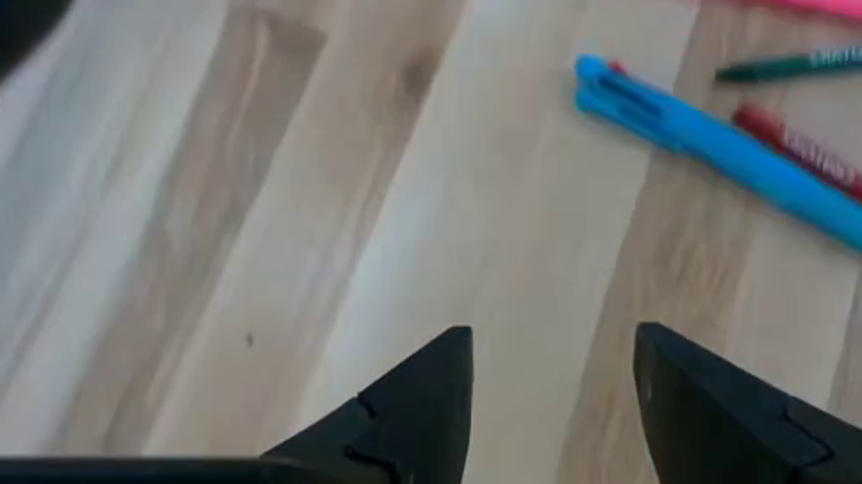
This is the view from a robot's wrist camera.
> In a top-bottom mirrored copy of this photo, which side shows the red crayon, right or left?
right
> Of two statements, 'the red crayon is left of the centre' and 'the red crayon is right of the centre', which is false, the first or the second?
the first
